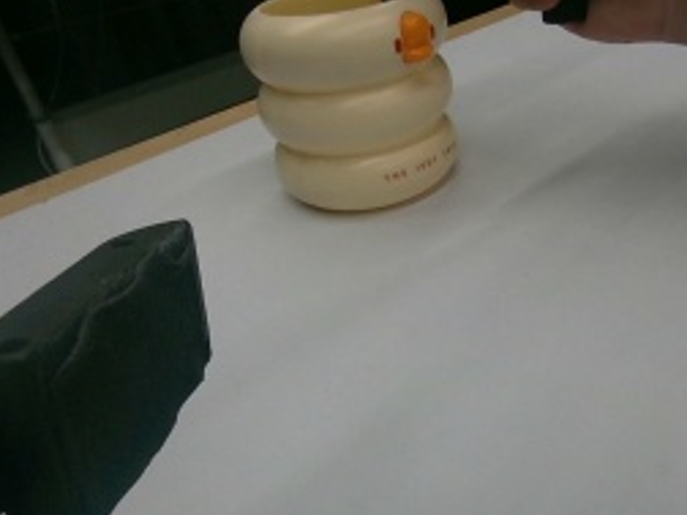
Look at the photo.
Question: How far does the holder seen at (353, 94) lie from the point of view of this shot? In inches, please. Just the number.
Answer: 10.9

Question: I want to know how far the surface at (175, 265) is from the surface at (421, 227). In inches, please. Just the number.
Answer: 8.4

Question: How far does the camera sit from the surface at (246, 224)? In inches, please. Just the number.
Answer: 13.0

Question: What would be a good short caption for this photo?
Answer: Cream ringed container on a white tabletop

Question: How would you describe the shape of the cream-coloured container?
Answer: It is round and looks like three puffy rings stacked on top of each other.

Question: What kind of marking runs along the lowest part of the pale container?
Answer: Small reddish lettering

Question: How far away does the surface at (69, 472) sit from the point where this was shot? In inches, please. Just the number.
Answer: 2.7

